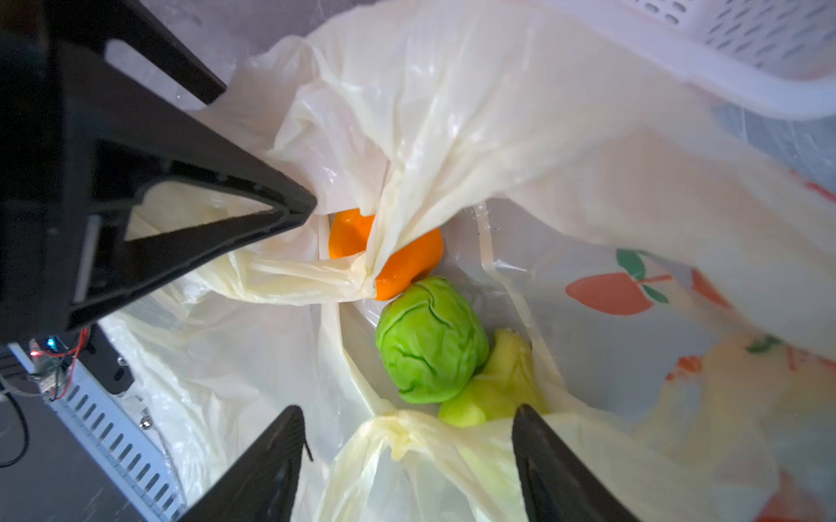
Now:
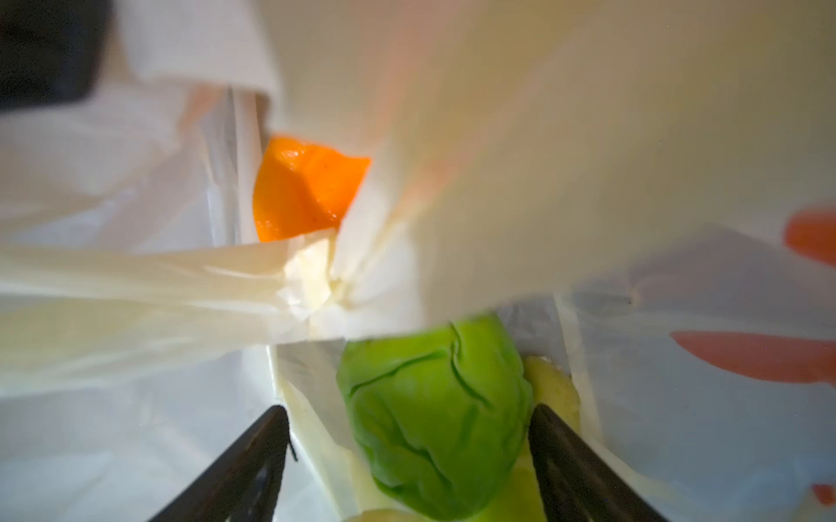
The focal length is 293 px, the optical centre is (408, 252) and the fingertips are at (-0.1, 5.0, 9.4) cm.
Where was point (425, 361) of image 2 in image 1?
[416, 309]
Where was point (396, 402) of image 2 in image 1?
[403, 333]
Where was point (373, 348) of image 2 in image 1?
[391, 308]
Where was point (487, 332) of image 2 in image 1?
[448, 294]
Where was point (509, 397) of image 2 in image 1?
[464, 323]
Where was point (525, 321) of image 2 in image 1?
[492, 307]
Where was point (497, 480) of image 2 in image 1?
[458, 367]
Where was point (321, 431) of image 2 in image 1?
[363, 378]
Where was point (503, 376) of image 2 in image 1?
[458, 314]
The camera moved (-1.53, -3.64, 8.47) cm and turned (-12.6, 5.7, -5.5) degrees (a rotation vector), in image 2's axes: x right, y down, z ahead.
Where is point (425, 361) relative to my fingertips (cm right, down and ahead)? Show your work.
Same point in image 1: (416, 309)
Lens distortion: small
Corrected for the turn = (416, 309) rotated by (12.6, -5.7, 5.5) degrees = (385, 243)
Shift in y = 243 - 361 = -118 px
Pixels from centre = 243 - 252 = -9 px
Depth = (focal length * move down - pixels from centre * move ahead) / shift = (293 * (-3.64) - (-9) * 8.47) / (-118) = (-1066.52 - (-76.23)) / (-118) = -990.29 / (-118) = 8.4 cm
Right of the camera ≈ 0.5 cm
Down from the camera ≈ 2.9 cm
Offset = (right, down, depth) - fingertips = (0.5, 2.9, 8.4) - (-0.1, 5.0, 9.4) = (0.6, -2.1, -1.0) cm
Would the fingertips close on that exact spot? no
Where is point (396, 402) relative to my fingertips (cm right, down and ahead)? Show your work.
Same point in image 1: (403, 333)
Lens distortion: small
Corrected for the turn = (403, 333) rotated by (12.6, -5.7, 5.5) degrees = (370, 265)
Shift in y = 265 - 402 = -137 px
Pixels from centre = 265 - 252 = 13 px
Depth = (focal length * move down - pixels from centre * move ahead) / shift = (293 * (-3.64) - 13 * 8.47) / (-137) = (-1066.52 - 110.11) / (-137) = -1176.63 / (-137) = 8.6 cm
Right of the camera ≈ -0.3 cm
Down from the camera ≈ 4.1 cm
Offset = (right, down, depth) - fingertips = (-0.3, 4.1, 8.6) - (-0.1, 5.0, 9.4) = (-0.2, -0.9, -0.8) cm
Would the fingertips close on that exact spot? maybe
